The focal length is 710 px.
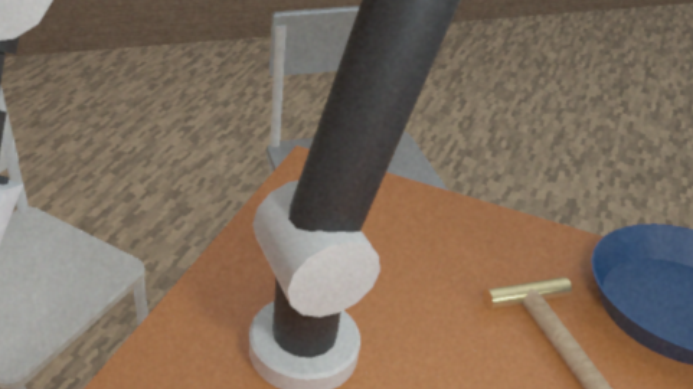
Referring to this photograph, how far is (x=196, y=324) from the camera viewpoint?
86.8 centimetres

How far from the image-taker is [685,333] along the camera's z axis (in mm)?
952

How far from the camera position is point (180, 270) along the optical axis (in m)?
2.256

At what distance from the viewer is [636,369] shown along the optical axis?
899 mm

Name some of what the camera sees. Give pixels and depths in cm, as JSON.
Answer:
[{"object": "hammer", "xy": [575, 358], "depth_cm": 87.1}]

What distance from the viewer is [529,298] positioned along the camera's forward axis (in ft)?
3.099

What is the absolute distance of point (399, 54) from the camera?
60.8cm

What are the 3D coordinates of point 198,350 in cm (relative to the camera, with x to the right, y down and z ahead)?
(-17.9, 18.9, 83.5)

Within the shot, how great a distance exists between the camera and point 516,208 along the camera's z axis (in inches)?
106.81

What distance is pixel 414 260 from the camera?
1.013m
